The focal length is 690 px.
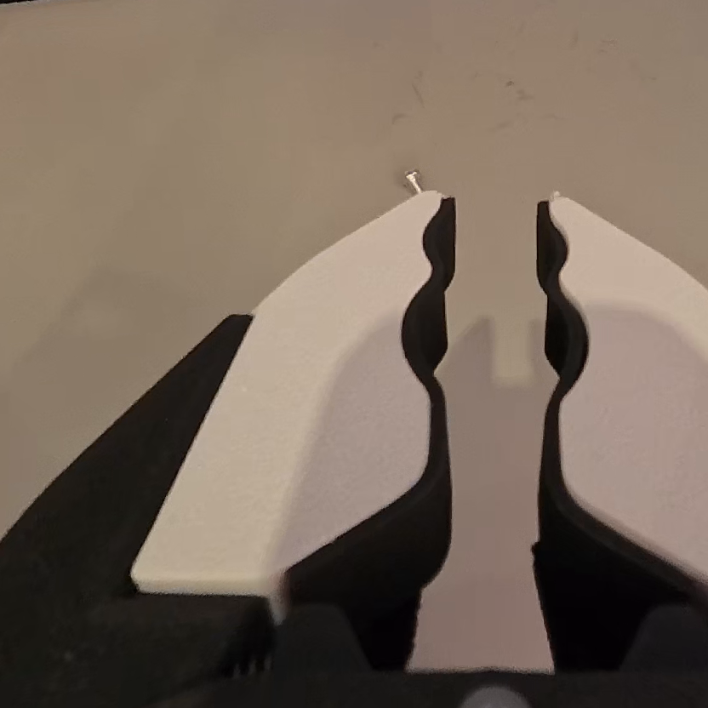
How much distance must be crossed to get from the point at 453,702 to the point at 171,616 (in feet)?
0.09

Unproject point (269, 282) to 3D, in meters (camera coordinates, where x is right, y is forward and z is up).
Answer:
(-0.036, 0.347, 0.039)

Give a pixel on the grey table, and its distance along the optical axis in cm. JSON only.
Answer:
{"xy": [124, 146], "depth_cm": 37.7}

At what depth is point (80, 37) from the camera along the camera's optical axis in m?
0.40

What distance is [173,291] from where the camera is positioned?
0.35 m

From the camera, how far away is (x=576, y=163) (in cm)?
34.3

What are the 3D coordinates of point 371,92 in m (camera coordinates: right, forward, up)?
(0.012, 0.370, 0.148)

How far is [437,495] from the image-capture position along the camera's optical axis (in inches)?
2.95

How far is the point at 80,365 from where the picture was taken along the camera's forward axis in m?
0.35

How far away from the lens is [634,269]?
9.7 cm

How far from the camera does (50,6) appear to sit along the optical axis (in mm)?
408

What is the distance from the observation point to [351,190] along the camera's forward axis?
13.96 inches
